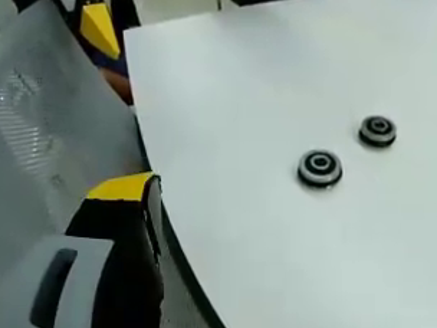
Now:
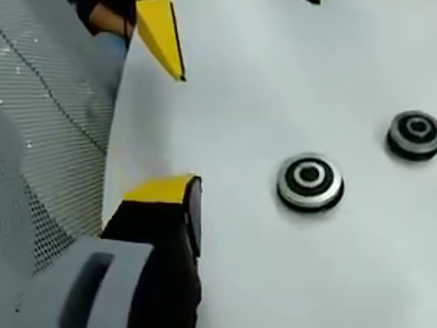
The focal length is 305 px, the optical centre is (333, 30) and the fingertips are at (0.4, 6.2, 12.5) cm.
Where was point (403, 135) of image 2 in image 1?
[370, 131]
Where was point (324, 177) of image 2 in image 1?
[330, 163]
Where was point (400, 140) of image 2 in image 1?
[368, 134]
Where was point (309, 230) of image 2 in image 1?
[325, 198]
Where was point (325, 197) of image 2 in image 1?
[333, 175]
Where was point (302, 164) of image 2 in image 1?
[315, 156]
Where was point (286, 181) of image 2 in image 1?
[306, 167]
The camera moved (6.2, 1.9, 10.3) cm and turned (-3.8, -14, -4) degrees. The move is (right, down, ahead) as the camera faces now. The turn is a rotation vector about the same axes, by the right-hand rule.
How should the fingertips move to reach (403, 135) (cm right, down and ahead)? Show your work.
Match in image 1: (370, 131)
Lens distortion: small
Without the rotation = (370, 131) rotated by (3.8, 14, 4) degrees = (441, 119)
Parallax in x = 441 − 403 = 38 px
Pixels from centre = 441 − 333 = 108 px
Depth = (focal length × move right − pixels from centre × move ahead) / parallax = (305 × 6.2 − 108 × 10.3) / 38 = (1891 − 1112.4) / 38 = 778.6 / 38 = 20.5 cm
Right of the camera ≈ 5.0 cm
Down from the camera ≈ 7.5 cm
Offset = (right, down, depth) − fingertips = (5.0, 7.5, 20.5) − (0.4, 6.2, 12.5) = (4.6, 1.3, 8.0) cm
Would closing now pinch that exact spot? no
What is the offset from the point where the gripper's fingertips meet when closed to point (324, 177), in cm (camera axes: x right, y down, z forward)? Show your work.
Match in image 1: (330, 163)
Lens distortion: significant, but it mostly cancels in the depth
Without the rotation = (330, 163) rotated by (3.8, 14, 4) degrees = (396, 144)
Parallax in x = 396 − 324 = 72 px
Pixels from centre = 396 − 333 = 63 px
Depth = (focal length × move right − pixels from centre × move ahead) / parallax = (305 × 6.2 − 63 × 10.3) / 72 = (1891 − 648.9) / 72 = 1242.1 / 72 = 17.3 cm
Right of the camera ≈ -0.6 cm
Down from the camera ≈ 9.1 cm
Offset = (right, down, depth) − fingertips = (-0.6, 9.1, 17.3) − (0.4, 6.2, 12.5) = (-1.0, 2.9, 4.8) cm
Would closing now pinch that exact spot? no
